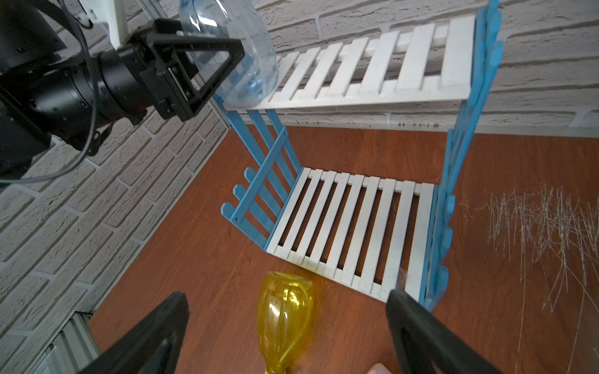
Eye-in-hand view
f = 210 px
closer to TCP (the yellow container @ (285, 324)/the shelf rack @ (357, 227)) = the yellow container
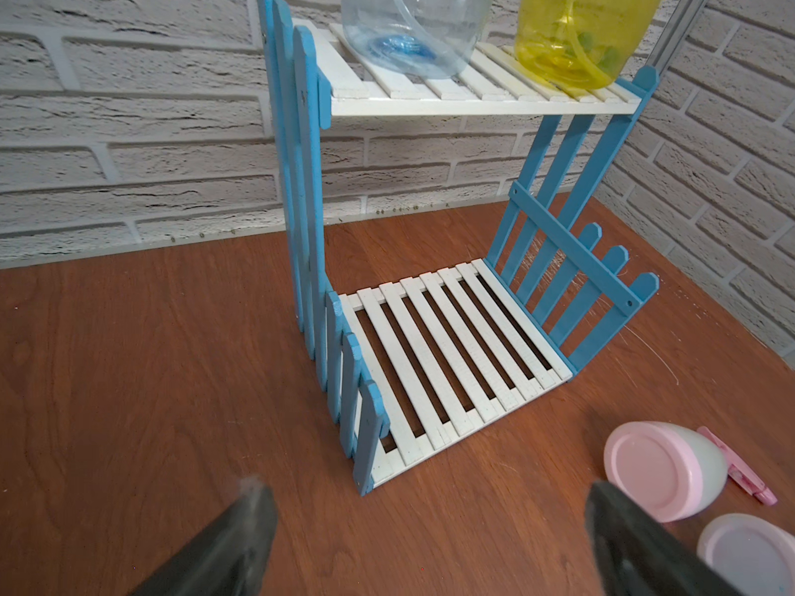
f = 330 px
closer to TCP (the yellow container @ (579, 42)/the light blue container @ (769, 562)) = the yellow container
